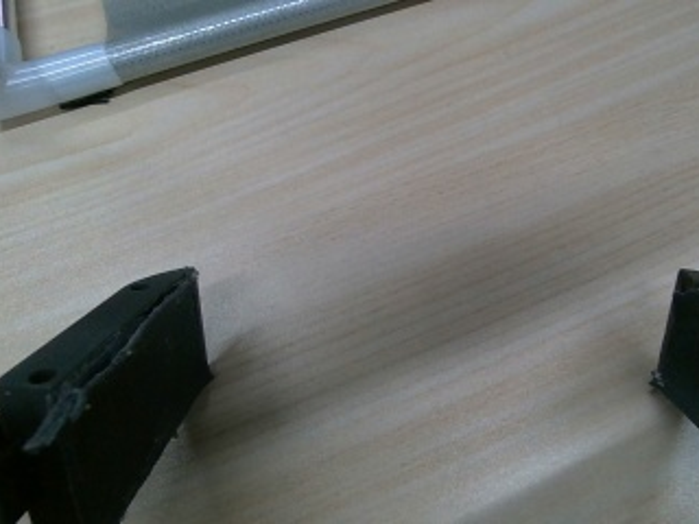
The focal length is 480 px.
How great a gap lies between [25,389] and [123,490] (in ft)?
0.07

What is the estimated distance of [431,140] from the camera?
0.421 ft

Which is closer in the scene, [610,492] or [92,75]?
[610,492]

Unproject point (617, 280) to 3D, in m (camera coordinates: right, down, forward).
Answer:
(0.063, 0.004, 0.107)

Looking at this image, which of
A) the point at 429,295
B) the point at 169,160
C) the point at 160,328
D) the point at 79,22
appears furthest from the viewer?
the point at 79,22

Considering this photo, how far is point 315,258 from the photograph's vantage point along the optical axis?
11.6 centimetres

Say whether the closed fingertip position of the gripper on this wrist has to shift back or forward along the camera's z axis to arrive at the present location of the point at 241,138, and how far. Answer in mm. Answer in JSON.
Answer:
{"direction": "forward", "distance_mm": 21}

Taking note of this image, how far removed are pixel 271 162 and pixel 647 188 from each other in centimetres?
9.9

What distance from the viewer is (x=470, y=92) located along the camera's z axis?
0.441 feet

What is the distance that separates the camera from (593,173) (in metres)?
0.12

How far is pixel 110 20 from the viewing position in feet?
0.51

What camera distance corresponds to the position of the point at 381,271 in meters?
0.11

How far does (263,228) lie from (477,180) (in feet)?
0.18

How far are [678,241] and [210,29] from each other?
137 mm

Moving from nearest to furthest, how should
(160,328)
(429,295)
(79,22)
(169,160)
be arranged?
1. (160,328)
2. (429,295)
3. (169,160)
4. (79,22)

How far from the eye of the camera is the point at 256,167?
0.421 ft

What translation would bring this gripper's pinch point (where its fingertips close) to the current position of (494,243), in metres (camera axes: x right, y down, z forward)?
(0.016, -0.012, 0.001)

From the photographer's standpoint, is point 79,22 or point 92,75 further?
point 79,22

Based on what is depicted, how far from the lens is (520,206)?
0.12 m

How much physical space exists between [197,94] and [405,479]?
11.7 centimetres

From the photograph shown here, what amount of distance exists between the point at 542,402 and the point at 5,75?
153 millimetres

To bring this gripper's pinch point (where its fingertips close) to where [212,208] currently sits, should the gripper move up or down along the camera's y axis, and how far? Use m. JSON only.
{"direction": "up", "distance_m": 0.021}

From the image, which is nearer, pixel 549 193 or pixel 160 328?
pixel 160 328

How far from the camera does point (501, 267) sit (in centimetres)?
11.1

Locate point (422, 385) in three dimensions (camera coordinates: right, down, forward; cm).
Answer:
(1.6, 2.6, 10.1)

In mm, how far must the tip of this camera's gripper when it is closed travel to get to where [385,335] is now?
15

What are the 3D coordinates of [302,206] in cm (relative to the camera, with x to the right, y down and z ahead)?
(-1.2, -1.4, 12.2)
